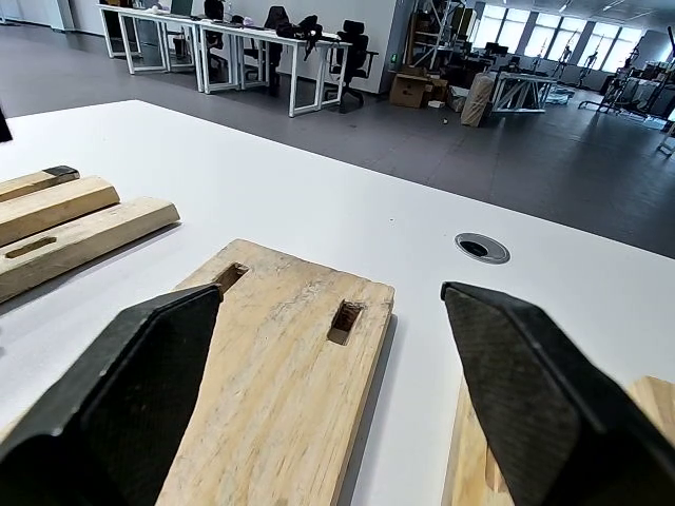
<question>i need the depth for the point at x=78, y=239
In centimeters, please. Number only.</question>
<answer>24.4</answer>
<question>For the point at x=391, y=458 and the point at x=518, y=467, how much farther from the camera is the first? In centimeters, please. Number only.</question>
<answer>10.5</answer>
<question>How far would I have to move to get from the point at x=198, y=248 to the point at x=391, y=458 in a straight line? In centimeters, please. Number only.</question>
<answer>23.0</answer>
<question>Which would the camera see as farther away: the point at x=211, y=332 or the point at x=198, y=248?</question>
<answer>point at x=198, y=248</answer>
